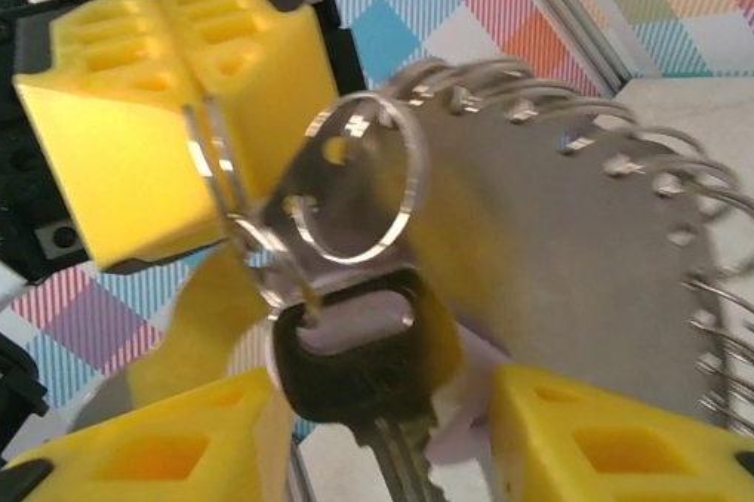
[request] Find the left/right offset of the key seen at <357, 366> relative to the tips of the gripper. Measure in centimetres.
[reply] Left: 0.4cm.
